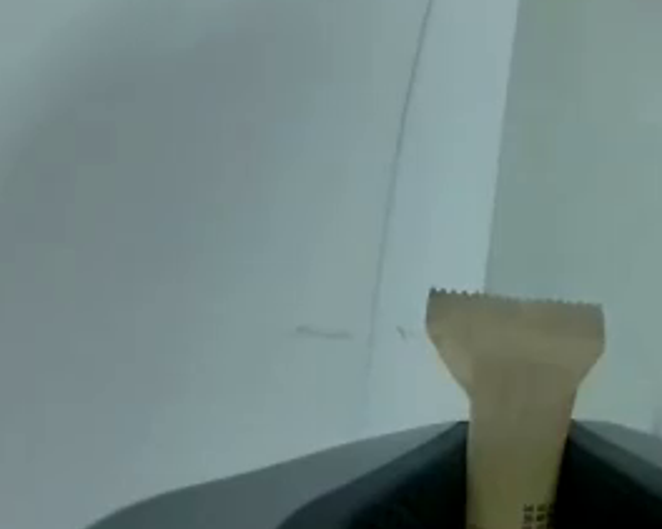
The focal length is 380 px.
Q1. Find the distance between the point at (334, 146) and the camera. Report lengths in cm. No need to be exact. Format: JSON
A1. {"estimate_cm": 33}

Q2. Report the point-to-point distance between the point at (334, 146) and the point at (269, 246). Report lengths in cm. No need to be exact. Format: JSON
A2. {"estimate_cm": 10}

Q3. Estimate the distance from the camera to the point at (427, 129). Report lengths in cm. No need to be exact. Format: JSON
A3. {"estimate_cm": 35}

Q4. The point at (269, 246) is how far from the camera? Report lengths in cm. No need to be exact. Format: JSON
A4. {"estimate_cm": 32}

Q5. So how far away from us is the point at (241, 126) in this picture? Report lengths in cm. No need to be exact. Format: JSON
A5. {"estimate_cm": 33}

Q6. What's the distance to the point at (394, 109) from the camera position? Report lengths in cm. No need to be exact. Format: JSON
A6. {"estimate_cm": 34}

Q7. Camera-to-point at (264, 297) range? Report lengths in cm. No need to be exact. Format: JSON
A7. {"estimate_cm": 32}

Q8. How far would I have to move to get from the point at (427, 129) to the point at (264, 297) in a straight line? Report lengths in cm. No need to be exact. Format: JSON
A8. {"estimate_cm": 21}

